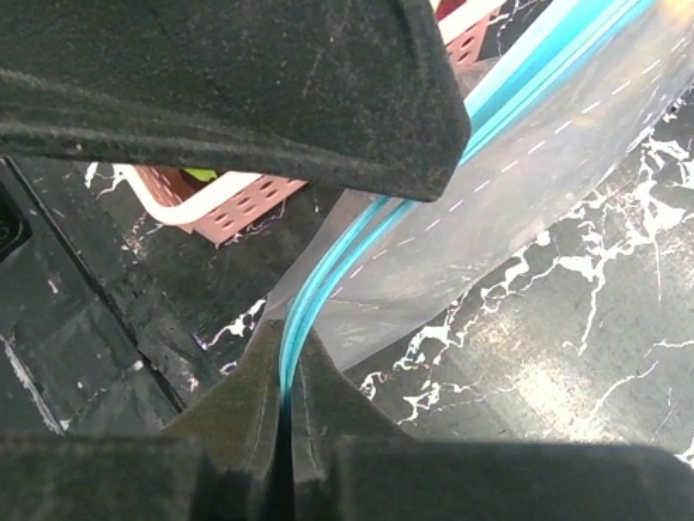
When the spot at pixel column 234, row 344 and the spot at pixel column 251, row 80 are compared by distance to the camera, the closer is the spot at pixel column 251, row 80.
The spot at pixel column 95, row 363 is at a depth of 13.8 in.
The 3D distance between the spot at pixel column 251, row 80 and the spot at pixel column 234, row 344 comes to 11.4 in.
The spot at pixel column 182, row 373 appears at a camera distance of 13.7 in.
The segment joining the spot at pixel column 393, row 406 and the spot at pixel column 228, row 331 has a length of 4.0 in.
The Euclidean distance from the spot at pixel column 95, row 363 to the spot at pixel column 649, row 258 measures 12.4 in.
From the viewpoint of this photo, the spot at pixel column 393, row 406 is 13.0 in away.
